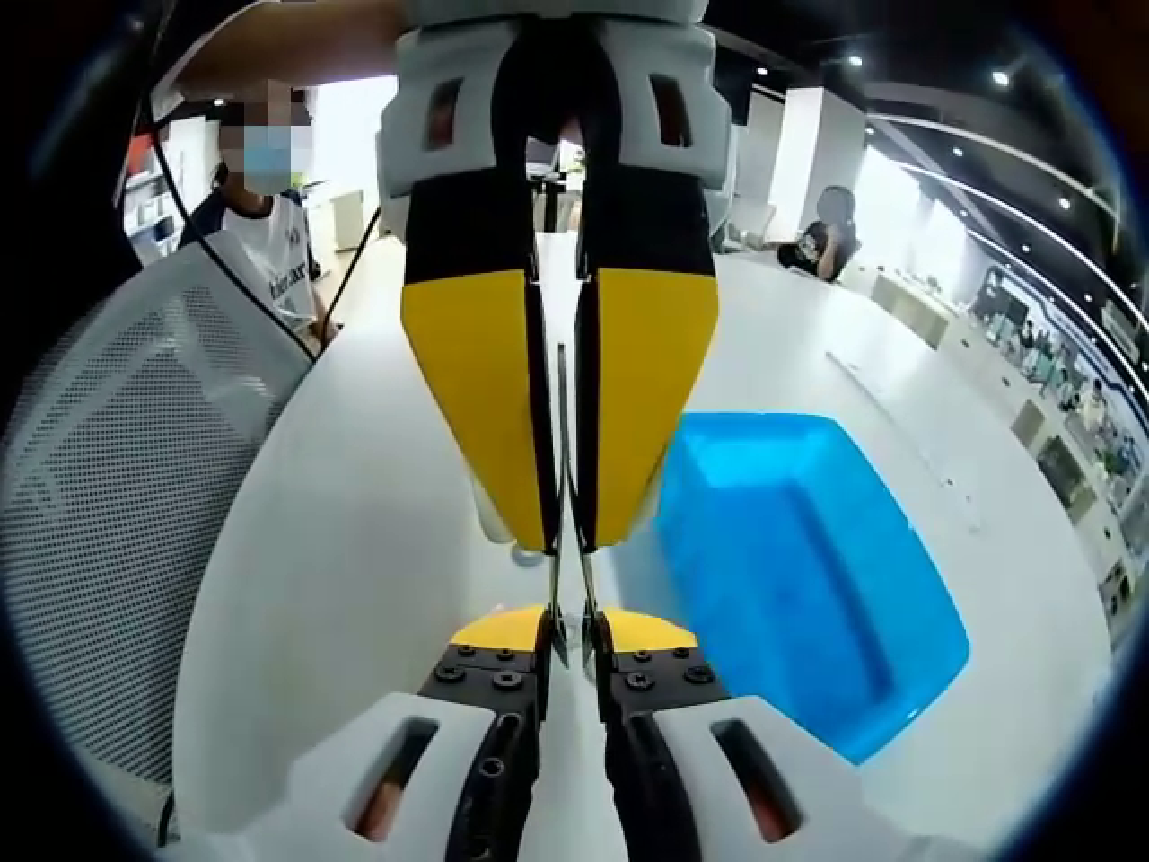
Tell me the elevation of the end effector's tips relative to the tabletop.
1.0 in
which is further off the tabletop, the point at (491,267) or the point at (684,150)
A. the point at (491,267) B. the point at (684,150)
B. the point at (684,150)
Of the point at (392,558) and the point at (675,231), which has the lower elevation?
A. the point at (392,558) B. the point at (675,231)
A. the point at (392,558)
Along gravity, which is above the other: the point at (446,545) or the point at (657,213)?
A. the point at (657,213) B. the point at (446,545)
A. the point at (657,213)
